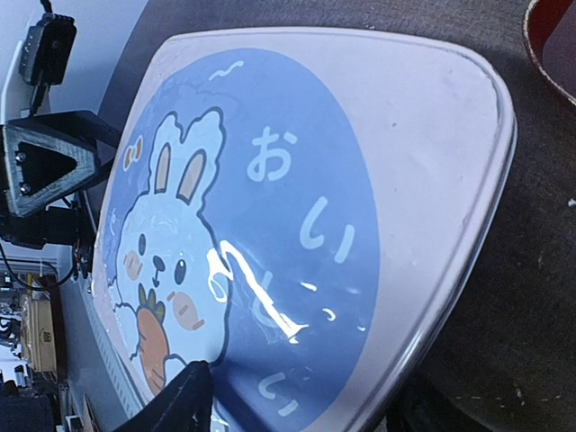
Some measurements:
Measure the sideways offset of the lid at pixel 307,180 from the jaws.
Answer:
Right: 0.2 centimeters
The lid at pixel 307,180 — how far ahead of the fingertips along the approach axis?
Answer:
Approx. 1.7 centimeters
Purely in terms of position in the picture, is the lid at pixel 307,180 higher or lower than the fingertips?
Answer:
Higher
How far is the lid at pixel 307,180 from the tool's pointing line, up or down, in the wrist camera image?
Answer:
Up: 6.2 centimeters
